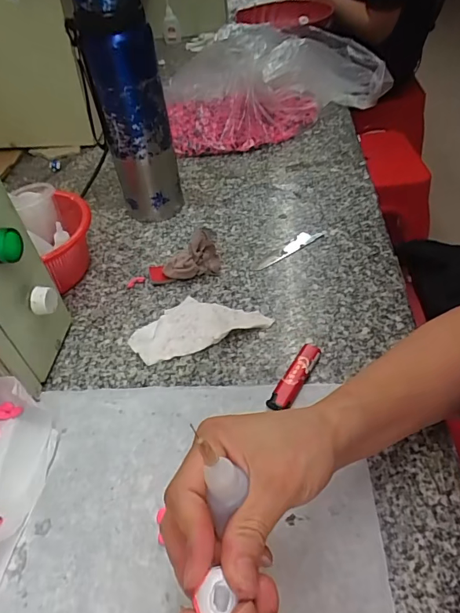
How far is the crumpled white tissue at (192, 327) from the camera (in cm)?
46.2
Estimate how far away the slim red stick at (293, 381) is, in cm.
40.7
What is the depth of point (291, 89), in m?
0.698
